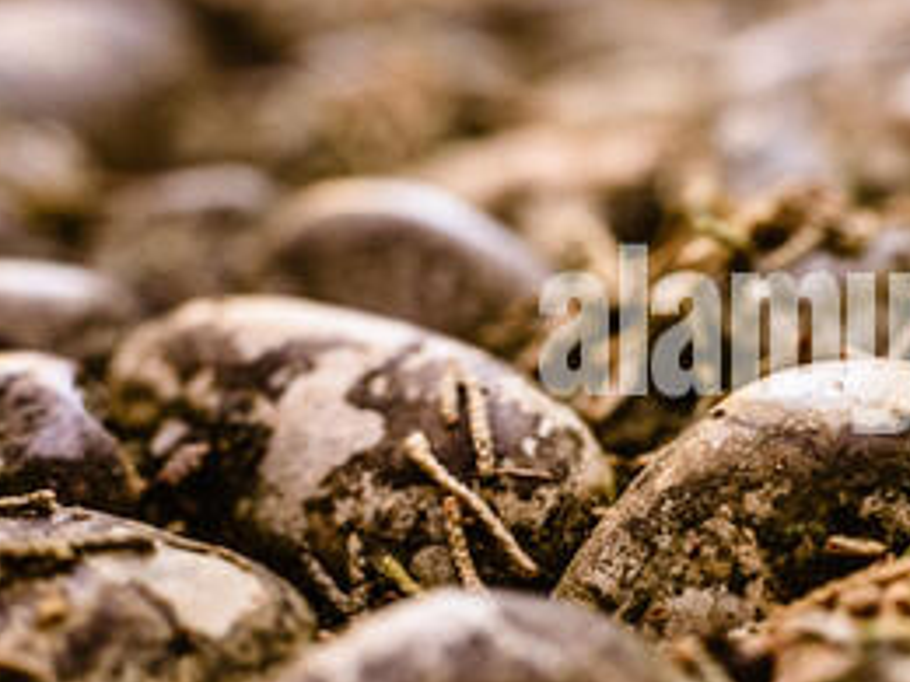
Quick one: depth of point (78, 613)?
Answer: 0.197 metres, roughly.
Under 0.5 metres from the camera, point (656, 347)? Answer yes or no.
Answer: yes
